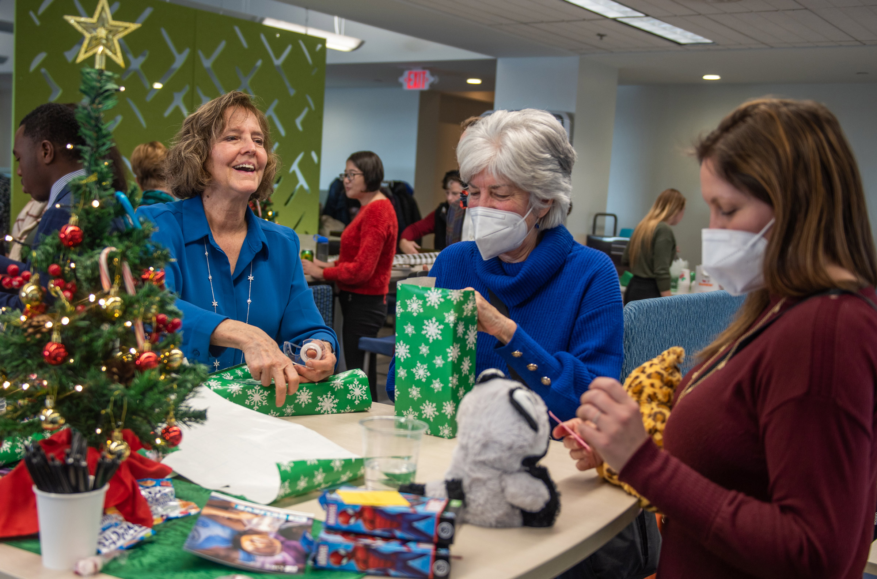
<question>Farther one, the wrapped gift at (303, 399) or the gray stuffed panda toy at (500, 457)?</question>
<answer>wrapped gift</answer>
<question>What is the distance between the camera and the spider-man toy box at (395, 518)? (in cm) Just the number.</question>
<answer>148</answer>
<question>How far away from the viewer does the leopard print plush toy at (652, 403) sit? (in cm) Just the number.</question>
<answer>184</answer>
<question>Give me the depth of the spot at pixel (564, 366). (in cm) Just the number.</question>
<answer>218</answer>
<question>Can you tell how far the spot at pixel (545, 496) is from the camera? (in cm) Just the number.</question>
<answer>162</answer>
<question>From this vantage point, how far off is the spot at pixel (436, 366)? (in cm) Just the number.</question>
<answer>198</answer>
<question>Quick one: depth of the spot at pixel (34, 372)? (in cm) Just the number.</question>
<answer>152</answer>
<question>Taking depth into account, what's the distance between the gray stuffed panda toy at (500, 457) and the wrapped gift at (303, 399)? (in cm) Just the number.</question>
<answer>70</answer>
